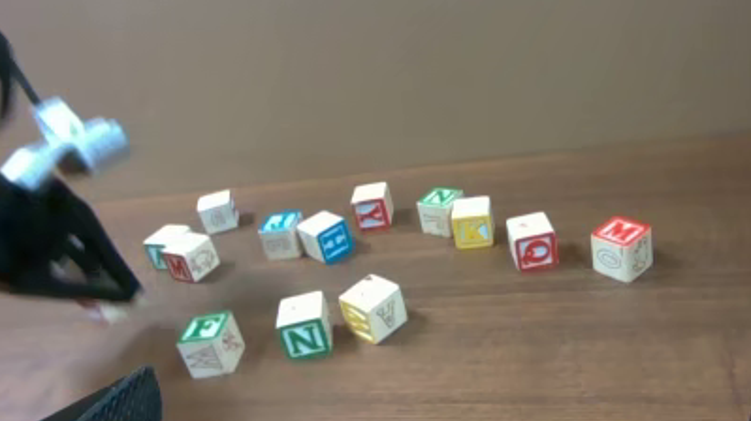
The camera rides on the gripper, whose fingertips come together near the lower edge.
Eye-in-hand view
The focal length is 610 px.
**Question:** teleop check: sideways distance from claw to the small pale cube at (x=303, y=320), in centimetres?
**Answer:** left: 9.7cm

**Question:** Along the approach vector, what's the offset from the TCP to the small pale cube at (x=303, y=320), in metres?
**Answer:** 0.242m

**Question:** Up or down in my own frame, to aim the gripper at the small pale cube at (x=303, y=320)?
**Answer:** down

